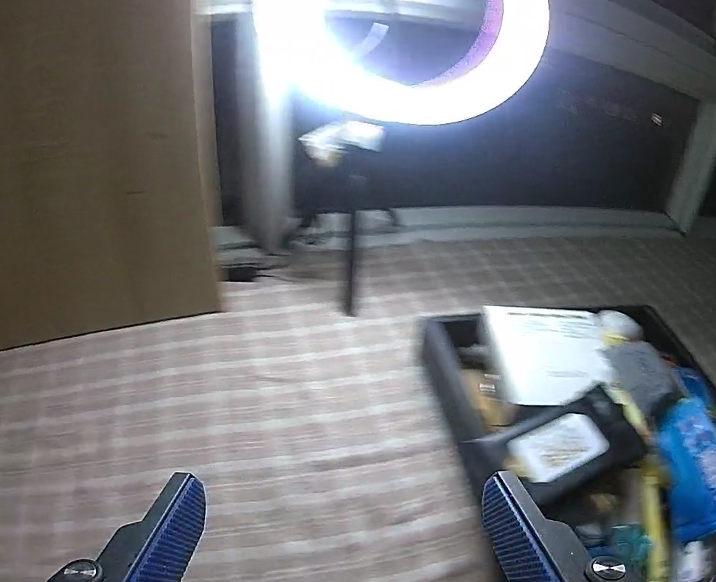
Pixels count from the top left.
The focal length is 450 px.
farther item, the spot at (594, 157) vs the spot at (227, 547): spot at (594, 157)
the spot at (174, 1) vs the spot at (94, 279) nearer: spot at (174, 1)
camera range to the spot at (251, 406) (cm): 39.3
the spot at (283, 15) or the spot at (215, 486) nearer camera: spot at (215, 486)
direct distance the spot at (227, 547)–the spot at (215, 486) (cm): 5.5
point-to-point distance the spot at (251, 406)–the spot at (594, 157) (cm): 71.8
